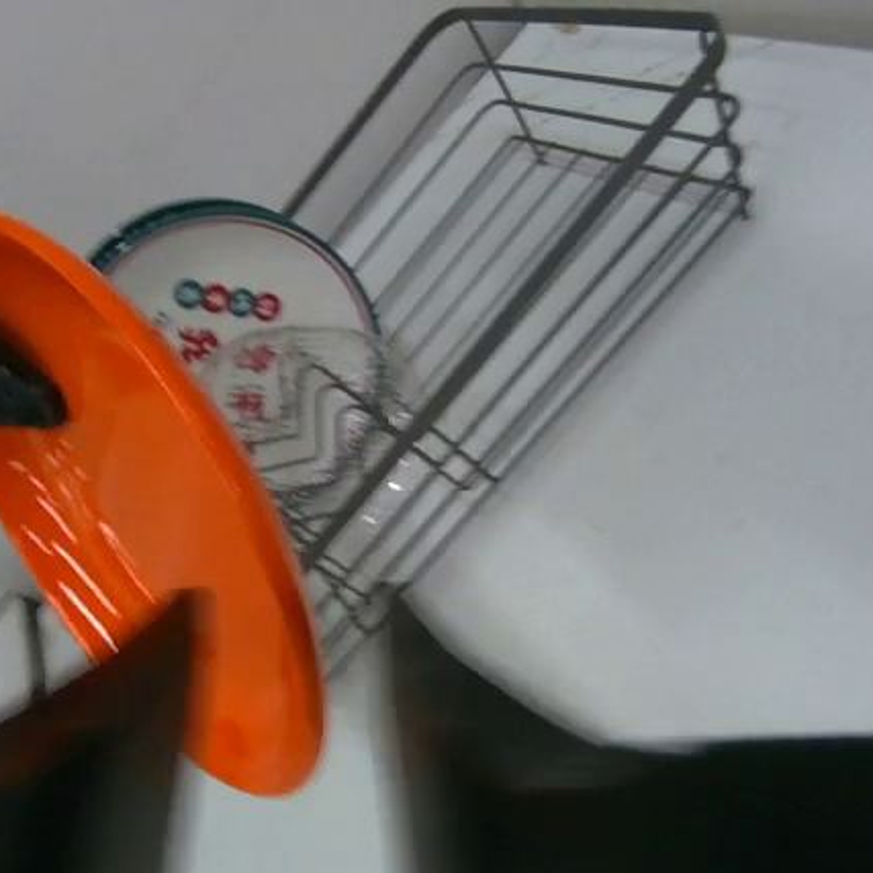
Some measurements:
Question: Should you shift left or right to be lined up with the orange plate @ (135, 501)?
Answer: left

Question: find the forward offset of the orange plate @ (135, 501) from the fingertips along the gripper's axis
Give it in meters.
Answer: 0.050

